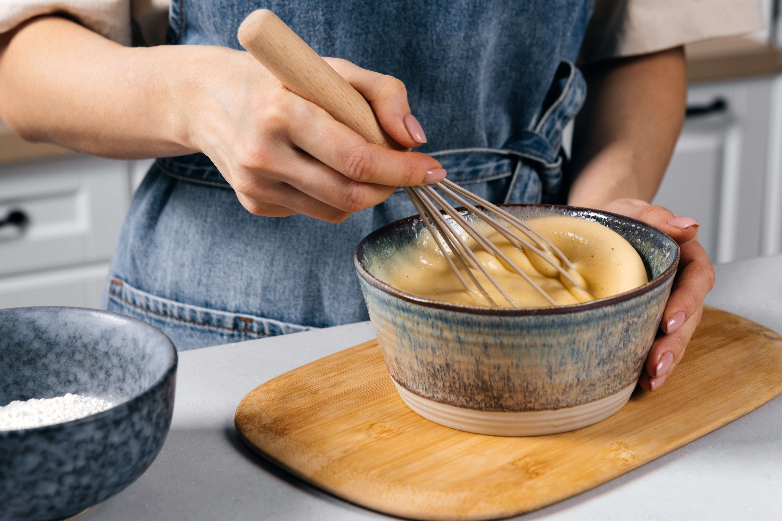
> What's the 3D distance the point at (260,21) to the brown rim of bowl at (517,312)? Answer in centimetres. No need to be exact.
19 centimetres
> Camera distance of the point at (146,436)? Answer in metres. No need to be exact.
0.50 metres
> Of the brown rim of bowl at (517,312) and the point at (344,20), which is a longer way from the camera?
The point at (344,20)
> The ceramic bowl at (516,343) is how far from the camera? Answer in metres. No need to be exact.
0.54 metres
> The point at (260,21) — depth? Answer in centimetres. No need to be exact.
52 centimetres
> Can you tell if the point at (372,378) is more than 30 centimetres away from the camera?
Yes
